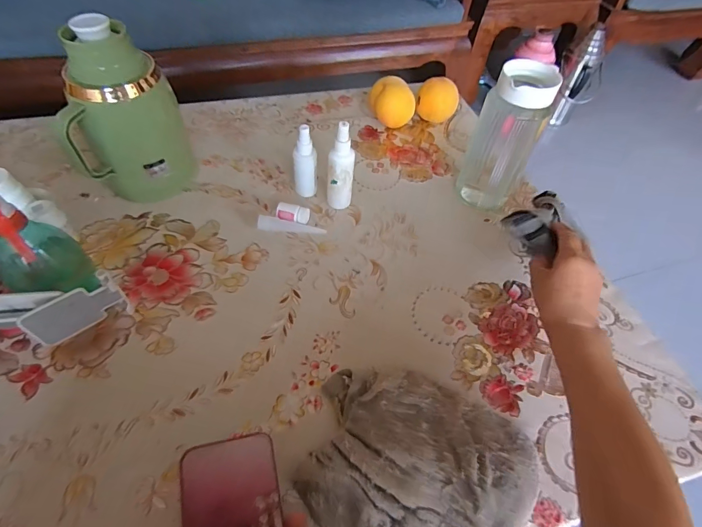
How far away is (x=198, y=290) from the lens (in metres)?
0.503

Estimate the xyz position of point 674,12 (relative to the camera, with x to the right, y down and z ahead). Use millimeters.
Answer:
(1450, -1127, 1743)

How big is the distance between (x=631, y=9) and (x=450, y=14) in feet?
2.690

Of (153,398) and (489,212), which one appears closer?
(153,398)

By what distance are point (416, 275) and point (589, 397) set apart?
0.252 m

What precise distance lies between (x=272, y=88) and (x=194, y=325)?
1.128 meters

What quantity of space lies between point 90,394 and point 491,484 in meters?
0.424

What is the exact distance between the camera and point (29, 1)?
50.96 inches

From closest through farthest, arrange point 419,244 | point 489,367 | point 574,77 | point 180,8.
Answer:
point 489,367, point 419,244, point 180,8, point 574,77

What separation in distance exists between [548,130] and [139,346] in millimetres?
1934

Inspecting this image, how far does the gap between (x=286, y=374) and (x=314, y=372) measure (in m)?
0.032

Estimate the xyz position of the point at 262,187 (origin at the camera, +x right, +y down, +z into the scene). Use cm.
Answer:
(-14.4, -12.4, 63.1)

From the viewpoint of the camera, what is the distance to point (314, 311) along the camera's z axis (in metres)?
0.497

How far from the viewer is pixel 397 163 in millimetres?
690

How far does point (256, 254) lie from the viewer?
54.7 centimetres

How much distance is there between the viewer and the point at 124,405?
1.357 feet

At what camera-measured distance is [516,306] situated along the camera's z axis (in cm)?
52.5

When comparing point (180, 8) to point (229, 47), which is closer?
point (229, 47)

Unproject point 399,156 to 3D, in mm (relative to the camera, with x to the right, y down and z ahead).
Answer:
(89, -193, 703)

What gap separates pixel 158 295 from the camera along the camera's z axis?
0.501m

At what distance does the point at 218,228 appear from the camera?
1.879 ft

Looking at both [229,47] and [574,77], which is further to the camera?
[574,77]

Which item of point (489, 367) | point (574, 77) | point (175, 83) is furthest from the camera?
point (574, 77)
